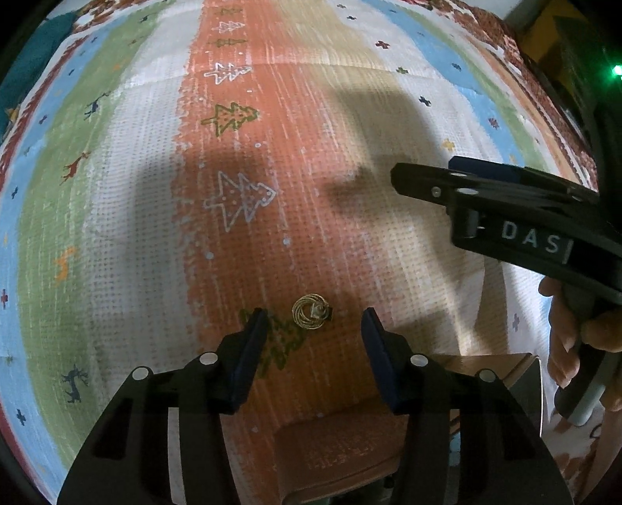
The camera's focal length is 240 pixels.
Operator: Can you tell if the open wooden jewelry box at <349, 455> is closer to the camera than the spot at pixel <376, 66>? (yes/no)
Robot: Yes
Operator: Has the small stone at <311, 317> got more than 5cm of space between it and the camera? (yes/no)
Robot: Yes
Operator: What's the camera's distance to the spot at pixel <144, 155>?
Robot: 12.9cm
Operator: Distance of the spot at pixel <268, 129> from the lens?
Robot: 15.1cm
